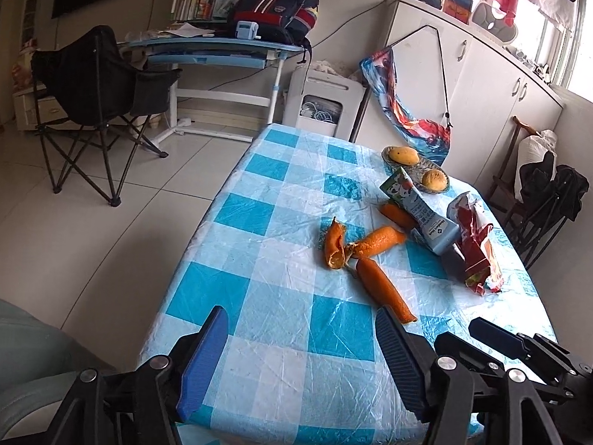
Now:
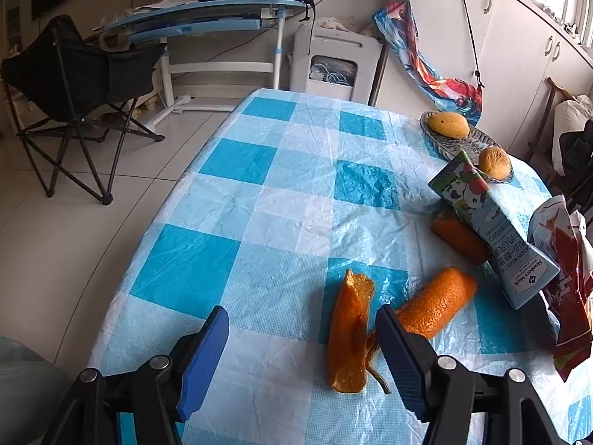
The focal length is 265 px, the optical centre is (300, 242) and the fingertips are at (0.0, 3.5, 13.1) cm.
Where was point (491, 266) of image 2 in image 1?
[417, 230]
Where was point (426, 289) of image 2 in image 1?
[373, 231]
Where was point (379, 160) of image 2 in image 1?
[351, 175]
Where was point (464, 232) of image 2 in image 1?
[399, 211]
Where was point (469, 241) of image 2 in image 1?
[403, 217]
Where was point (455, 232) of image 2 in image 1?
[394, 212]
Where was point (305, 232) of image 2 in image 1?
[308, 205]
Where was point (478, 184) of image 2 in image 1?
[407, 184]
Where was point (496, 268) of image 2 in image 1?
[420, 231]
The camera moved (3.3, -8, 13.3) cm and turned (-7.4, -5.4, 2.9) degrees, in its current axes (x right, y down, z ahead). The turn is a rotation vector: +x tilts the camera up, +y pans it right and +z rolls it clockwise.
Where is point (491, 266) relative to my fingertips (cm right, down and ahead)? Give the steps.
Match in image 1: (417, 230)
Lens distortion: too large to triangulate
Depth by eye: about 15.9 cm
Right of the camera: about 14.3 cm
Down from the camera: about 1.8 cm
From the fingertips = (right, down, depth) - fingertips = (14.3, 1.8, 15.9) - (0.0, 3.5, 13.1) = (14.3, -1.7, 2.8) cm
If I closed now, would that point be between the fingertips? no
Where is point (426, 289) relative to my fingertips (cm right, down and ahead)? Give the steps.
Match in image 1: (373, 231)
Lens distortion: large, but it has little effect on this depth
Corrected for the turn = (373, 231) rotated by (7.4, 5.4, -2.9) degrees = (400, 191)
Disparity in y = 191 - 289 = -98 px
Pixels from centre = 191 - 242 = -51 px
Depth = (focal length * move down - pixels from centre * move ahead) / disparity = (265 * (-8) - (-51) * 13.3) / (-98) = (-2120 - (-678.3)) / (-98) = -1441.7 / (-98) = 14.7 cm
Right of the camera: about 7.8 cm
Down from the camera: about 2.9 cm
From the fingertips = (right, down, depth) - fingertips = (7.8, 2.9, 14.7) - (0.0, 3.5, 13.1) = (7.8, -0.6, 1.6) cm
If I closed now, would that point be between the fingertips? no
